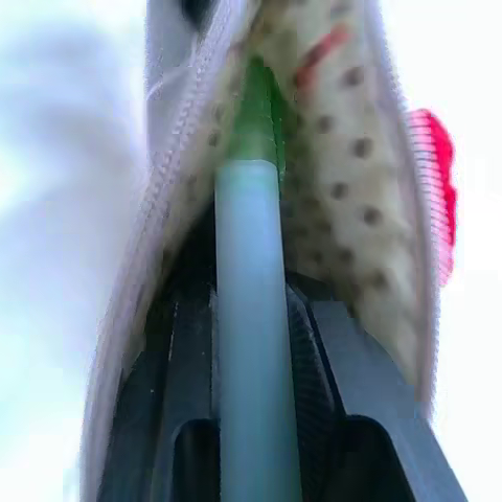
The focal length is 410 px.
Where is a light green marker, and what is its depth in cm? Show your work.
Location: (251, 315)
Endpoints: (216, 285), (284, 282)
Span in pixels = sqrt((284 - 216)**2 + (285 - 282)**2) = 68 px
True span ~ 1.2 cm
Distance = focal length * true span / span in pixels = 410 * 1.2 / 68 = 7.2 cm
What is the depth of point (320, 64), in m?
0.071
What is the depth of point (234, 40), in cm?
6.6
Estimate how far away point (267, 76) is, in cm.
8.1
